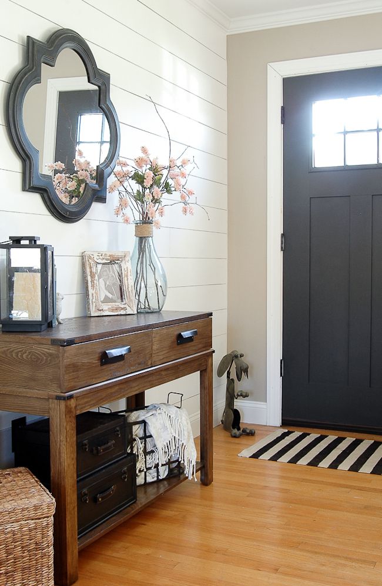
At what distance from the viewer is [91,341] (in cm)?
201

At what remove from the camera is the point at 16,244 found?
2053mm

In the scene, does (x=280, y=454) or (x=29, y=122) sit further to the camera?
(x=280, y=454)

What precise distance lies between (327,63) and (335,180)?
27.5 inches

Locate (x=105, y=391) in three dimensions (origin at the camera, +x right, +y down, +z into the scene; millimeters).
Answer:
(-281, 322, 2107)

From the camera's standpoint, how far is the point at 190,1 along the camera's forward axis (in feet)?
11.7

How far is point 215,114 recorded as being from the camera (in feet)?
13.0

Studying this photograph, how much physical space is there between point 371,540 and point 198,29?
2.85 metres

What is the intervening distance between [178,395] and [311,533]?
1.30m

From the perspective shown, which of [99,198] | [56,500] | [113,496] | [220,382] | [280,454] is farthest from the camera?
[220,382]

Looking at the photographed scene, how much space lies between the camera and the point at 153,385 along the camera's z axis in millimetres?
2436

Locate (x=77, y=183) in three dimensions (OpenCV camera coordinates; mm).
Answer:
(-459, -444, 2607)

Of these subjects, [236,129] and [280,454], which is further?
[236,129]

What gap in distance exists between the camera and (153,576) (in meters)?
2.06

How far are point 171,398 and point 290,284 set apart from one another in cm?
107

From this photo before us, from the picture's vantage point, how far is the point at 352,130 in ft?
12.4

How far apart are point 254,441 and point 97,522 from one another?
162cm

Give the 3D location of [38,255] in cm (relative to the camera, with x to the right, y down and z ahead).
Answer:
(-49, -12, 207)

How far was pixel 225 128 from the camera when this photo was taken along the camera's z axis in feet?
13.5

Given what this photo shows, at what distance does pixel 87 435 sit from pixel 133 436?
1.31 feet

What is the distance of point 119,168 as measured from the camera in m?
2.92

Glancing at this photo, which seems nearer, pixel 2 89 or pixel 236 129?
pixel 2 89

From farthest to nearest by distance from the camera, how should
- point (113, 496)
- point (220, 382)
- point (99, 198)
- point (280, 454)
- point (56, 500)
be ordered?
point (220, 382) → point (280, 454) → point (99, 198) → point (113, 496) → point (56, 500)
